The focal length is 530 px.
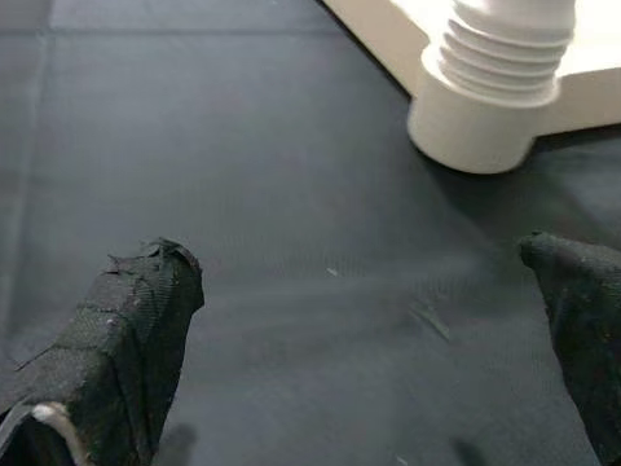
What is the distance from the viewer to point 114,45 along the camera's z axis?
273 millimetres

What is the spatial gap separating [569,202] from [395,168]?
0.07 meters

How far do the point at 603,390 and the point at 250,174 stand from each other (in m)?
0.15

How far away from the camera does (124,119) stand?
0.737ft

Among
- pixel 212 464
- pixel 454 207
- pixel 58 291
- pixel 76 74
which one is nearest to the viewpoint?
pixel 212 464

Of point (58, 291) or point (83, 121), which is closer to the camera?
point (58, 291)

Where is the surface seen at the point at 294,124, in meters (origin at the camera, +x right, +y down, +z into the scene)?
(-0.007, -0.049, 0.235)

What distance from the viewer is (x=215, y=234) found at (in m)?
0.18

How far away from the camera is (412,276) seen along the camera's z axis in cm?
17.3

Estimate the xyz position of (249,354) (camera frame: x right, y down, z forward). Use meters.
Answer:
(-0.017, 0.033, 0.147)

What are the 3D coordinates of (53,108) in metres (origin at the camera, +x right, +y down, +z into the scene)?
(-0.111, -0.054, 0.227)

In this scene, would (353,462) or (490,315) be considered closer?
(353,462)

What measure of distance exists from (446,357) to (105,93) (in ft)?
0.61

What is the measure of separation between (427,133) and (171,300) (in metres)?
0.15

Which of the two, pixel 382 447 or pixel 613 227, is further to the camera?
pixel 613 227

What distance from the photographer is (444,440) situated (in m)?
0.13

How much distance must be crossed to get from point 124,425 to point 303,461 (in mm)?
66

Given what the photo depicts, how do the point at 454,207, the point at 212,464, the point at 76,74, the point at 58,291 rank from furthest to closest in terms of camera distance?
the point at 76,74 → the point at 454,207 → the point at 58,291 → the point at 212,464

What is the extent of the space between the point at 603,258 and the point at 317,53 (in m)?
0.24

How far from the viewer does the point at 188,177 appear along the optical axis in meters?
0.20

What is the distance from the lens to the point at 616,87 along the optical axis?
236 mm

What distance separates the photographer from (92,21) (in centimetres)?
29.3

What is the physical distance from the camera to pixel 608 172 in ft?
0.75
